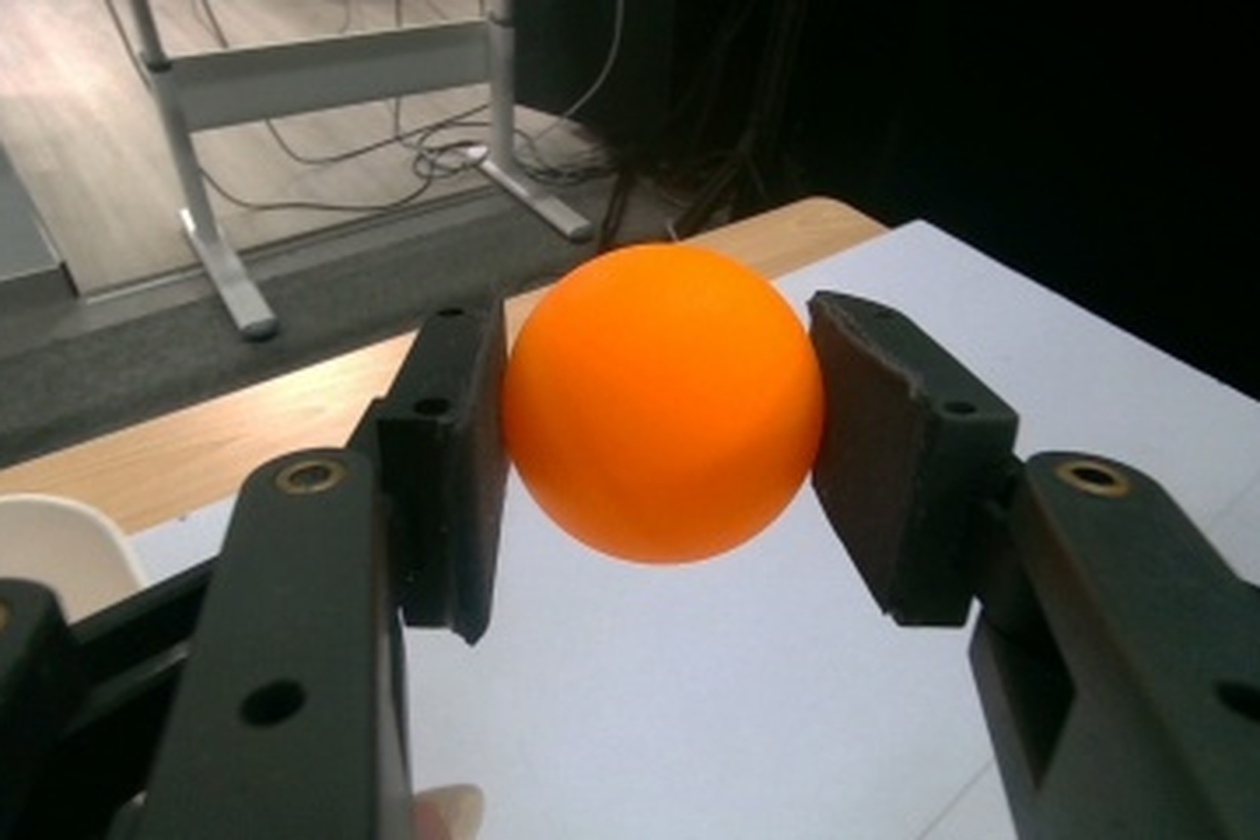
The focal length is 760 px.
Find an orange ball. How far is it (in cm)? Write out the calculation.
Pixel: (663, 404)
Edge pixels: (505, 404), (820, 404)
Size in the image = 820 − 505 = 315 px
Actual size ≈ 4.3 cm
Depth = focal length × actual size / size in the image = 760 × 4.3 / 315 = 10.4 cm
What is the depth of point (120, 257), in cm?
172.2
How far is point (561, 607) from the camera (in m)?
0.346
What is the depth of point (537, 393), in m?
0.101
